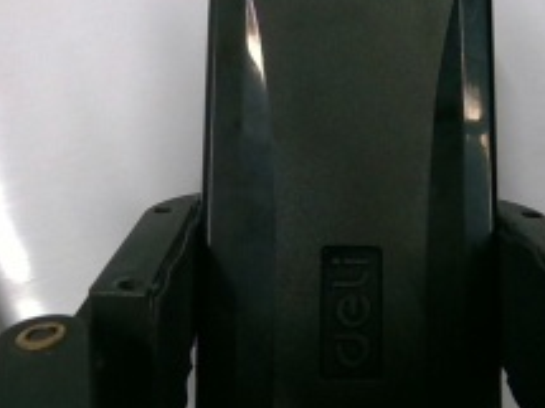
nearer the camera, the surface at [54, 84] or the surface at [396, 254] = the surface at [396, 254]
straight-line distance the black eraser block near [351, 171] to the surface at [3, 247] = 77 mm
the black eraser block near [351, 171] depth estimate = 78 mm
the surface at [338, 163] camera depth = 79 mm
lens-to-surface at [183, 345] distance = 77 mm
